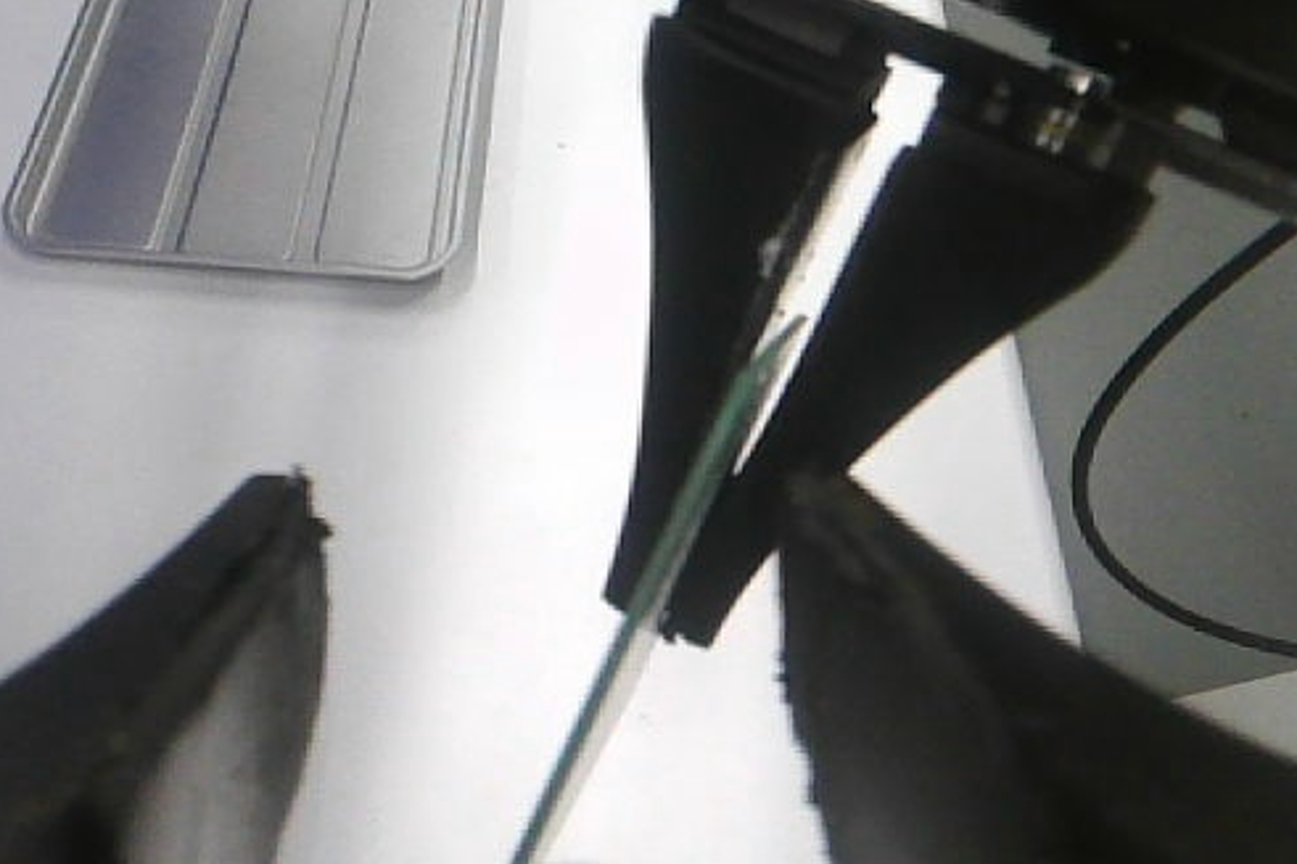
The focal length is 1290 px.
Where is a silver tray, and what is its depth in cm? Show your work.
Pixel: (268, 104)
Endpoints: (78, 25), (490, 73)
Apparent size = √((490 - 78)² + (73 - 25)²) = 415 px
True size ≈ 14.9 cm
Depth = focal length × true size / apparent size = 1290 × 14.9 / 415 = 46.3 cm
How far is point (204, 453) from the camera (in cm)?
37.8
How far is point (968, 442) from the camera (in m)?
0.392
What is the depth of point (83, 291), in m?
0.409
